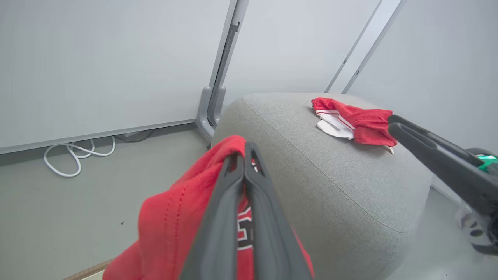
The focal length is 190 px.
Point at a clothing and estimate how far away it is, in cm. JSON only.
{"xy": [348, 121], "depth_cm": 47.3}
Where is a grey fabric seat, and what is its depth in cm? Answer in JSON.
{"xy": [351, 188], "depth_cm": 36.6}
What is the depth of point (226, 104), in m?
0.902
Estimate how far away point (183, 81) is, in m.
0.680
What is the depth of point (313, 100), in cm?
56.9
